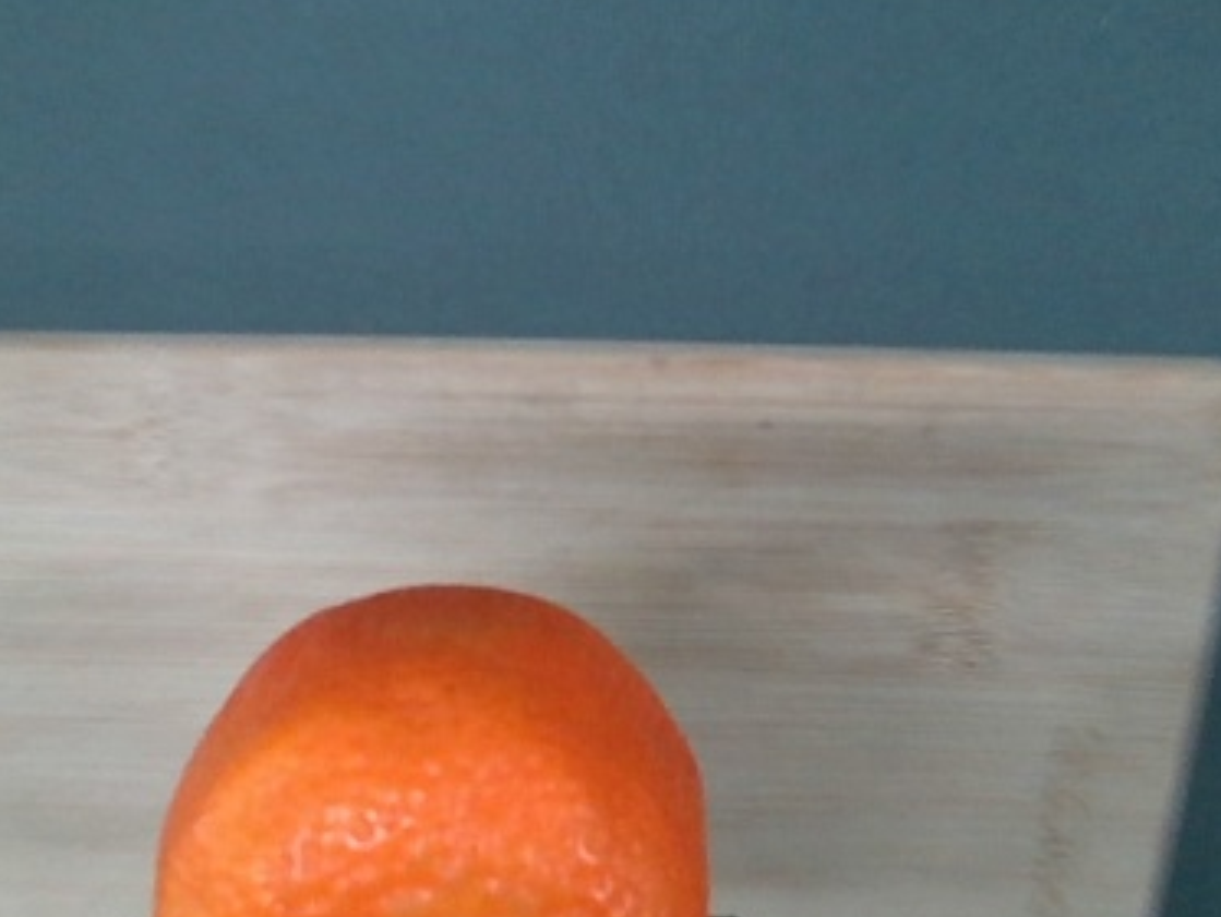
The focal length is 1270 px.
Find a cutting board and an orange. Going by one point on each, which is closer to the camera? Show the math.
Cutting board: pixel (911, 587), depth ≈ 28.6 cm
Orange: pixel (430, 908), depth ≈ 12.4 cm
Depths: 12.4 < 28.6
Answer: orange
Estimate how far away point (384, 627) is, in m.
0.149
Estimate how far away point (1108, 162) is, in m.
0.268
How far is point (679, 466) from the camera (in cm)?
27.9
